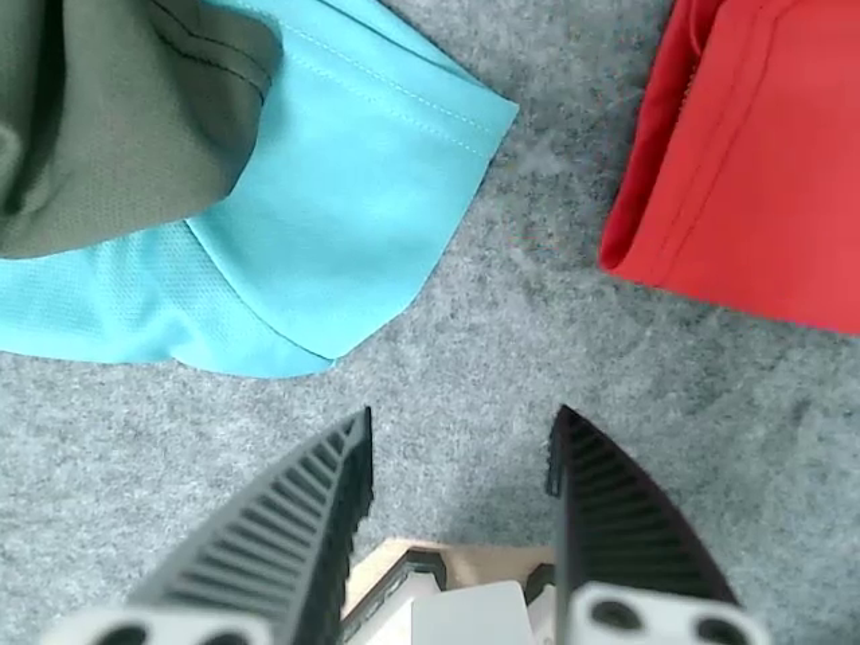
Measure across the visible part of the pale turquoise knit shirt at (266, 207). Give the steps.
Physical size: about 13.0 cm
Edge pixels: (137, 361), (416, 31)
Size in pixels = sqrt((416 - 137)^2 + (361 - 31)^2) = 432 px
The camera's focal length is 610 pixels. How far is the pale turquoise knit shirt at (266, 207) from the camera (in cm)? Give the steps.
Depth = focal length * physical size / size in pixels = 610 * 13.0 / 432 = 18.4 cm
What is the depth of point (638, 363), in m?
0.215
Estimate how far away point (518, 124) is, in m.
0.187
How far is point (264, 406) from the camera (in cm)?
21.6
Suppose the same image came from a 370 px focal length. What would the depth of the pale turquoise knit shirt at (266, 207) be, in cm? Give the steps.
Depth = focal length * physical size / size in pixels = 370 * 13.0 / 432 = 11.1 cm
